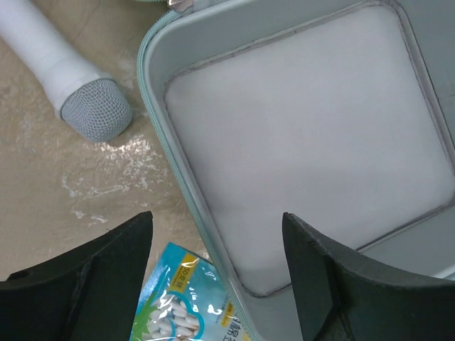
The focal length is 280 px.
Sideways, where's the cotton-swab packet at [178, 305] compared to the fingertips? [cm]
left: 3.7
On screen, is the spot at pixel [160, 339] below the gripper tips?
yes
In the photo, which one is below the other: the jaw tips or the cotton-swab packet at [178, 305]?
the cotton-swab packet at [178, 305]
